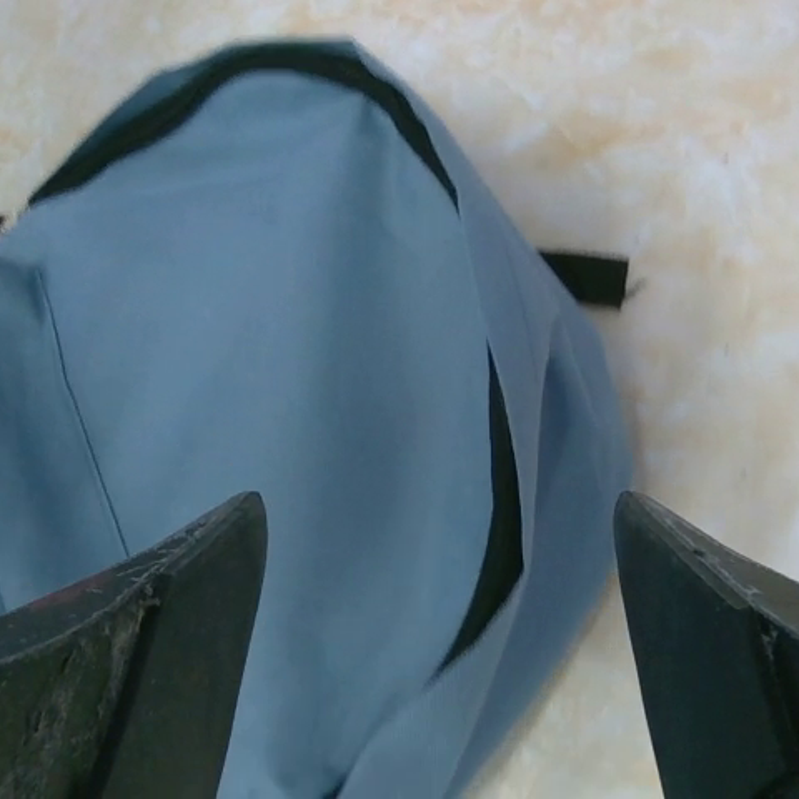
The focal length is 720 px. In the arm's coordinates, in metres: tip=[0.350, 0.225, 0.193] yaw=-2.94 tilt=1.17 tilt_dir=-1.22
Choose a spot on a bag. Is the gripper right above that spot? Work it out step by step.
Bag: pixel (265, 315)
Where the gripper would land: (528, 538)
Gap right in the image ≈ -0.098 m
Gap up in the image ≈ 0.084 m
Image right, in the arm's axes = (cos(yaw), sin(yaw)) = (cos(-2.94), sin(-2.94)) = (-0.980, -0.200)
Image up, in the arm's axes = (-sin(yaw), cos(yaw)) = (0.200, -0.980)
Move = gap right × image right + gap up × image up = -0.098 × (-0.980, -0.200) + 0.084 × (0.200, -0.980) = (0.113, -0.063) m
Target = tip + move = (0.350, 0.225) + (0.113, -0.063) = (0.463, 0.162) m
Distance to move = √(0.113² + (-0.063)²) = 0.129 m
Lined up (within 0.02 m)? 0.129 ≥ 0.02, so no
